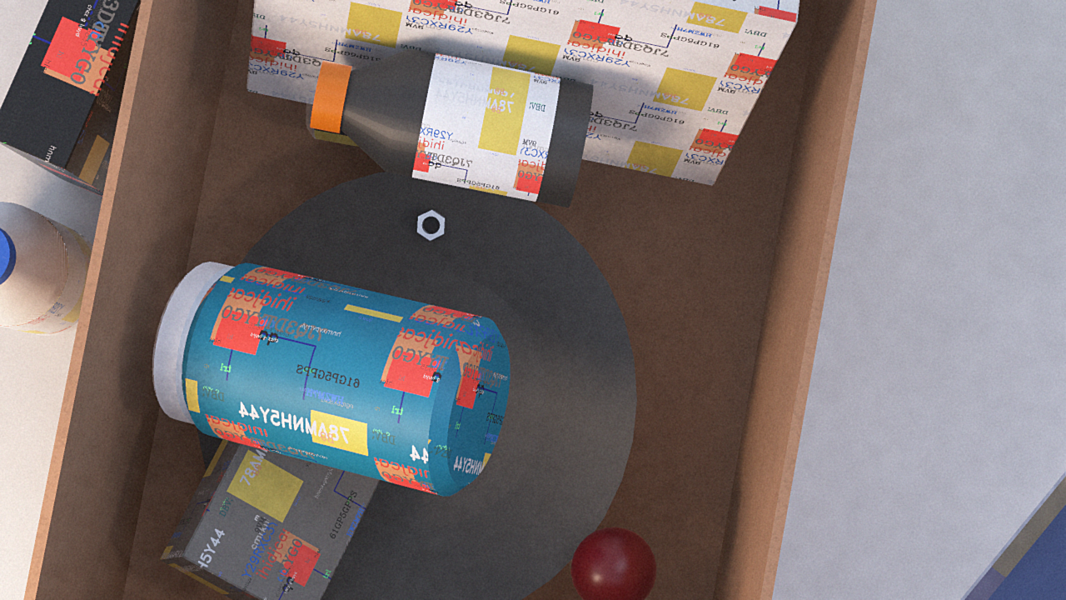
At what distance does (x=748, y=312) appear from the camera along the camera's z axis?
1168mm

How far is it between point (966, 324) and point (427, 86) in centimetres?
33.4

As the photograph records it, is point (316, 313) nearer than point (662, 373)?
Yes

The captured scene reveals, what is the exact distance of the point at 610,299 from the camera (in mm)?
1088

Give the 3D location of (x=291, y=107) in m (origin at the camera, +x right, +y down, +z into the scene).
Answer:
(-0.122, -0.098, 1.174)

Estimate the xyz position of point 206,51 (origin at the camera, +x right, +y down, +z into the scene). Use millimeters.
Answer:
(-157, -120, 1111)

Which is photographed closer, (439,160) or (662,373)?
(439,160)

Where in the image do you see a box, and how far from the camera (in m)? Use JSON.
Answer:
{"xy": [268, 524], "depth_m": 1.062}

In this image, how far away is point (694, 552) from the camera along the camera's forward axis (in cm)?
116.0

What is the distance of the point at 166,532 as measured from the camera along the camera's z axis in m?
1.160

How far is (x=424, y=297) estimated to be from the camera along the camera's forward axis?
3.691 ft

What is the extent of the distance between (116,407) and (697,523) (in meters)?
0.301

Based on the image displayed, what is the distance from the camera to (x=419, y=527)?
111.7 centimetres

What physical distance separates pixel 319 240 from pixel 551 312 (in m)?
0.121

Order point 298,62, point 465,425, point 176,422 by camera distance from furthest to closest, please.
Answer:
point 176,422
point 298,62
point 465,425

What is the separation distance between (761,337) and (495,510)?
0.531ft

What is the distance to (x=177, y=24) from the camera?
1.024 meters

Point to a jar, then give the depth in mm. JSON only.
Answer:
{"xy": [333, 374], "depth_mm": 979}

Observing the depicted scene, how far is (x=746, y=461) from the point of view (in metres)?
1.112
